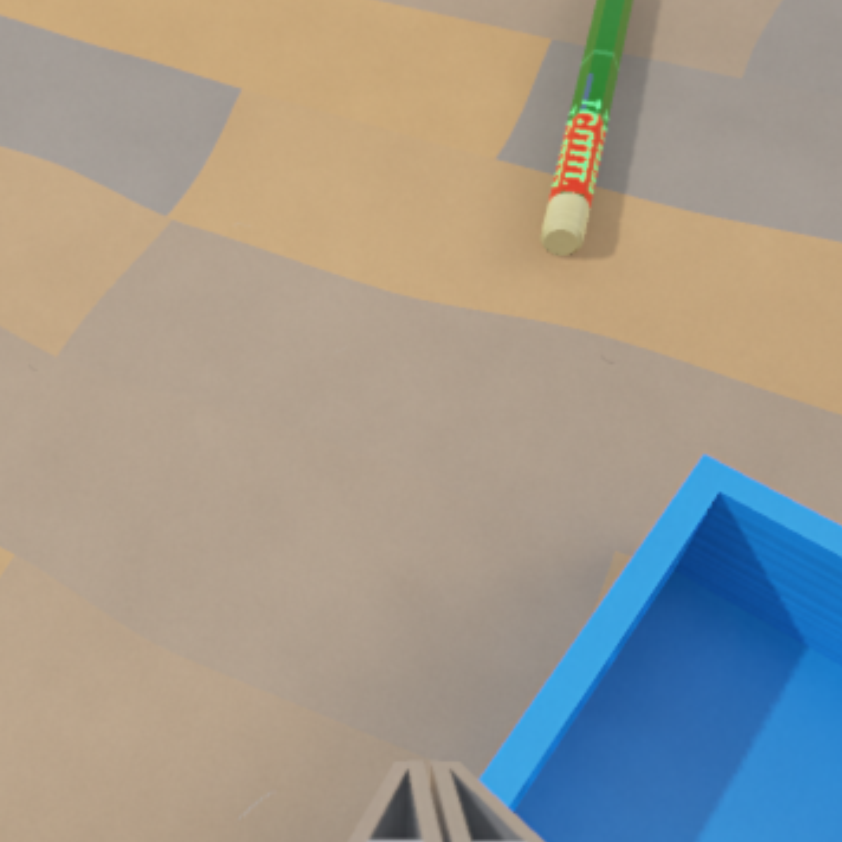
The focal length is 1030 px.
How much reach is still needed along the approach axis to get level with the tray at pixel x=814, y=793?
62 millimeters

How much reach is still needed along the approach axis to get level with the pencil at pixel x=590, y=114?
181 millimeters

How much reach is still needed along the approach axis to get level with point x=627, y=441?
119 millimeters

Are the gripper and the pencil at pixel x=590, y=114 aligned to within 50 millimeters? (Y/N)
N

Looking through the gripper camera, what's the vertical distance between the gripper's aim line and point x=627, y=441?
up 12 millimeters

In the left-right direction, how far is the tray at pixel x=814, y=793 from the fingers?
right 71 millimeters

